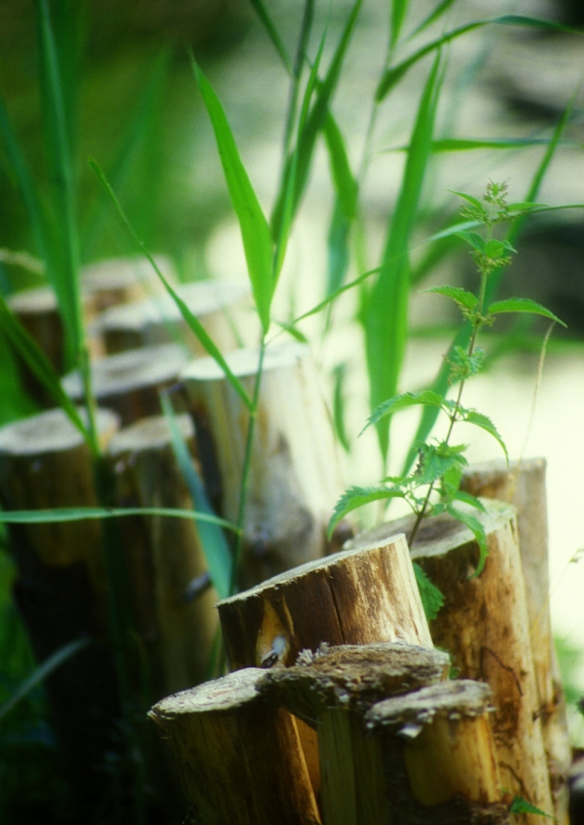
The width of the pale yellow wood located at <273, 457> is 104 millimeters.
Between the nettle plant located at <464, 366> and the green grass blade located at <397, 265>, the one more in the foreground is the nettle plant.
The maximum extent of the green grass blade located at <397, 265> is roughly 302 millimeters.
